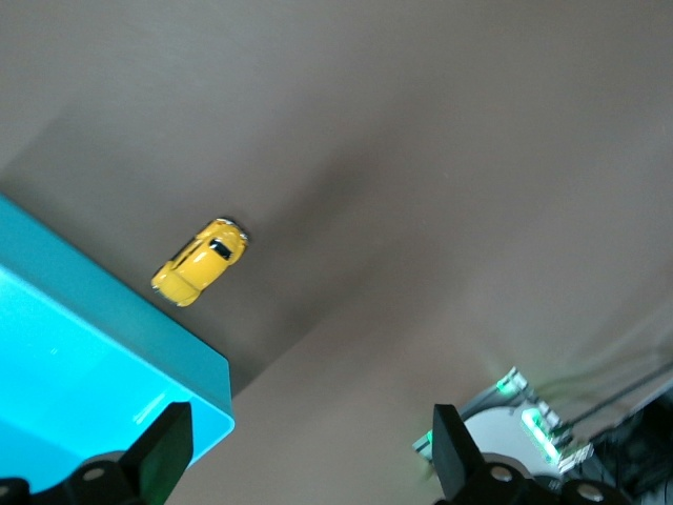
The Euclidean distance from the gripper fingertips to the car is 28.2 cm.
